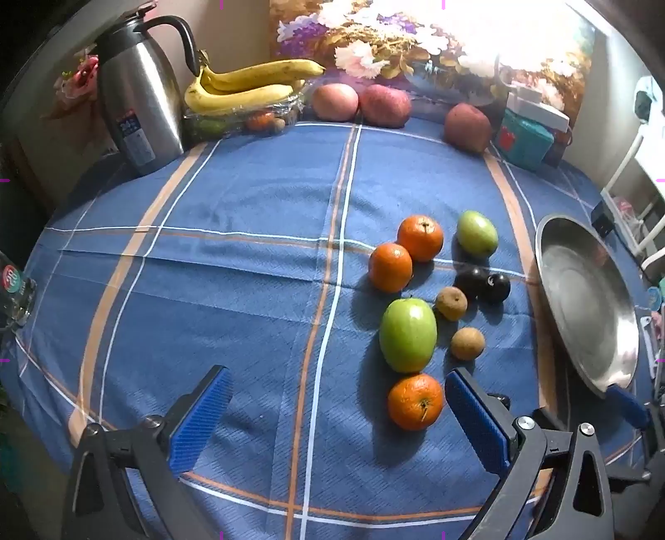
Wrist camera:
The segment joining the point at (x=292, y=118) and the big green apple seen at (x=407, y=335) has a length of 34.0 centimetres.
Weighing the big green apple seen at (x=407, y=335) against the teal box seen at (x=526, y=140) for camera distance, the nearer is the big green apple.
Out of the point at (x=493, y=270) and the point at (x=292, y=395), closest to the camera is the point at (x=292, y=395).
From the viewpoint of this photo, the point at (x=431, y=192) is 25.0 centimetres away.
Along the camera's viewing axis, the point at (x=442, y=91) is 30.0 centimetres out.
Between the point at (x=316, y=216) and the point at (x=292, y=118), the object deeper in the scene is the point at (x=292, y=118).
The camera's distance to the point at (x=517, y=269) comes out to 21.3 centimetres.
